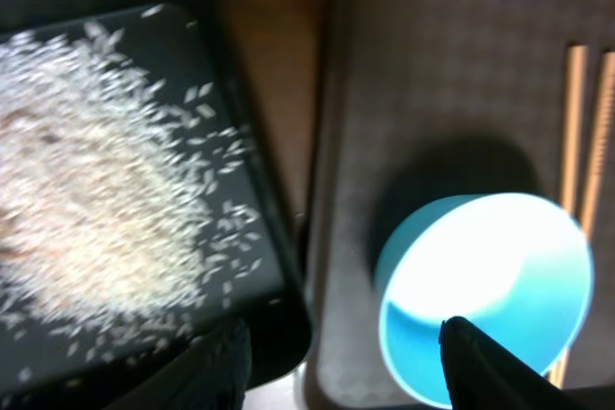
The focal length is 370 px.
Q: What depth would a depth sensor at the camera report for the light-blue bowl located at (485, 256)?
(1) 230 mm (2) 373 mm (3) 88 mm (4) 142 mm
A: (1) 230 mm
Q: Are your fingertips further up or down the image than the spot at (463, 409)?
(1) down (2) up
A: (2) up
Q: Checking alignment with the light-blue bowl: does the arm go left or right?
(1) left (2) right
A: (2) right
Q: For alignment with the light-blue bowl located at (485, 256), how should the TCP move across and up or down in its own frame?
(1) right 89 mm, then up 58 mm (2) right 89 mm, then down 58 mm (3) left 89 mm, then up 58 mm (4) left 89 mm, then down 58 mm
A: (2) right 89 mm, then down 58 mm
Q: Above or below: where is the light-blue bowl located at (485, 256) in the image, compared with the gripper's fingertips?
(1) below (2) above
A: (2) above
